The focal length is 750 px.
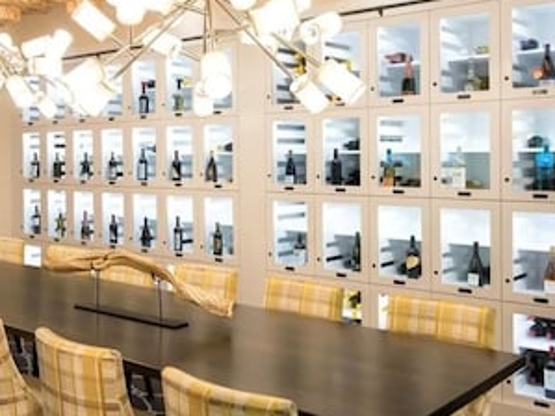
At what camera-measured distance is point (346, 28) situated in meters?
4.67

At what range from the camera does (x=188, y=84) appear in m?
5.70

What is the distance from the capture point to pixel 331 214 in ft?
16.2

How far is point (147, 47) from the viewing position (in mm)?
2816

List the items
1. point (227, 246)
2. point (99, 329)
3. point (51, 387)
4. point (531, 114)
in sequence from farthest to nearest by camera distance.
point (227, 246), point (531, 114), point (99, 329), point (51, 387)

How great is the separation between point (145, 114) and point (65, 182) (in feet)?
3.89

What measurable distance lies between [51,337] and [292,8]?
1402 millimetres

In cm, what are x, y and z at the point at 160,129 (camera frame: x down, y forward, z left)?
(-61, 567, 90)

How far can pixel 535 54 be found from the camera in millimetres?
4266

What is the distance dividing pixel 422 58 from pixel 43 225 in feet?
12.9

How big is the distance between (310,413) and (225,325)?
1.01 meters

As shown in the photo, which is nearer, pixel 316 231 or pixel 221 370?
pixel 221 370

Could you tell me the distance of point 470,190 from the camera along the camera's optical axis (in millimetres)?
4303

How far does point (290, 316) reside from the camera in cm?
331

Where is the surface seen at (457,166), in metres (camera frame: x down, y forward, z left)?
(-0.24, 4.40, -1.02)

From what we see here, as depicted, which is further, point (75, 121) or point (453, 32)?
point (75, 121)

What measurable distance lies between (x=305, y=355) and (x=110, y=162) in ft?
12.7

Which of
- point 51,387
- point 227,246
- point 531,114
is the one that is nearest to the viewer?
point 51,387

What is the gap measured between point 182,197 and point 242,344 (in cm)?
295

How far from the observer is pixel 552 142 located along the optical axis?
4257 millimetres

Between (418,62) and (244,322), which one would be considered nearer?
(244,322)

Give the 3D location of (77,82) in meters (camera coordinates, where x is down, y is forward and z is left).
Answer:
(-0.49, 2.82, 0.78)

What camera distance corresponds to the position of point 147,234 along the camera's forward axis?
5.97 meters
